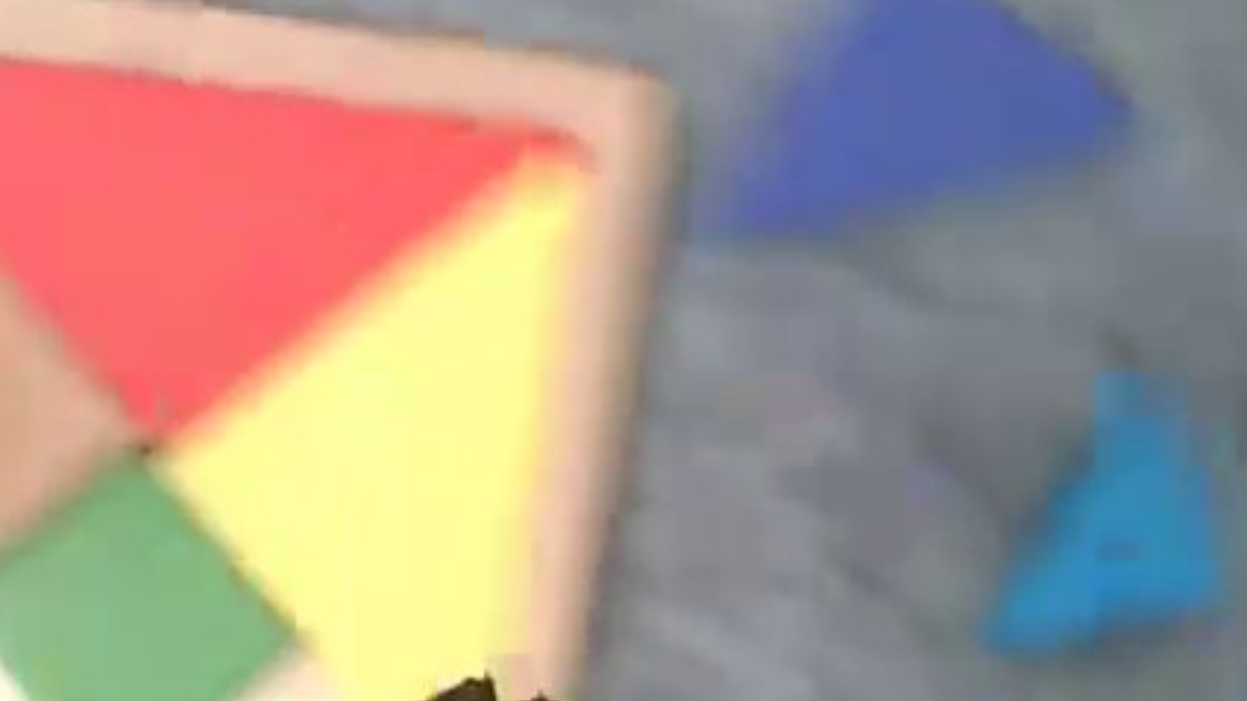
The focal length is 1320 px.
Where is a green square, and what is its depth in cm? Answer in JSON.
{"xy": [118, 617], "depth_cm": 18.0}
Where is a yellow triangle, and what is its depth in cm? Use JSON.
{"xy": [365, 476], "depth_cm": 18.1}
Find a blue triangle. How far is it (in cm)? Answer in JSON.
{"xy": [1128, 544], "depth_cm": 19.2}
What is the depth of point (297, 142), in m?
0.171
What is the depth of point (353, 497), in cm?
18.1
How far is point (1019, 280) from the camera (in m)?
0.192
